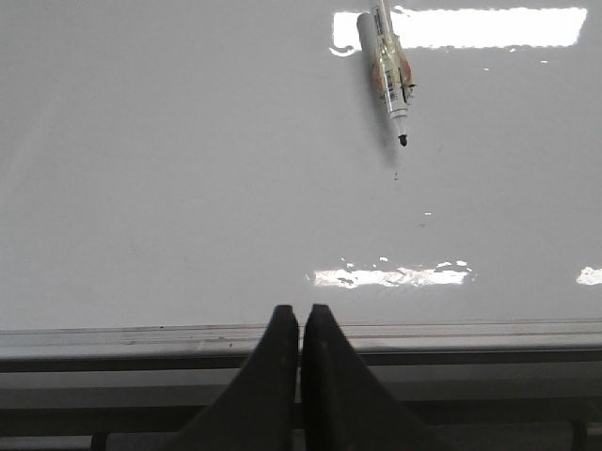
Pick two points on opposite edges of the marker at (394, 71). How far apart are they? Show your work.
Real span ≈ 2.9 cm
Edge pixels: (372, 80), (409, 67)
Apparent span = √((409 − 372)² + (80 − 67)²) = 39 px
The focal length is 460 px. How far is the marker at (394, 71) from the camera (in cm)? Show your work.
Depth = focal length × real span / apparent span = 460 × 2.9 / 39 = 34.2 cm
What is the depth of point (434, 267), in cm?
33.3
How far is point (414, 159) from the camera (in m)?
0.351
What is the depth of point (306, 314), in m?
0.106
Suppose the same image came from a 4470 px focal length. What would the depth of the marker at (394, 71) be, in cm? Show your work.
Depth = focal length × real span / apparent span = 4470 × 2.9 / 39 = 332.4 cm
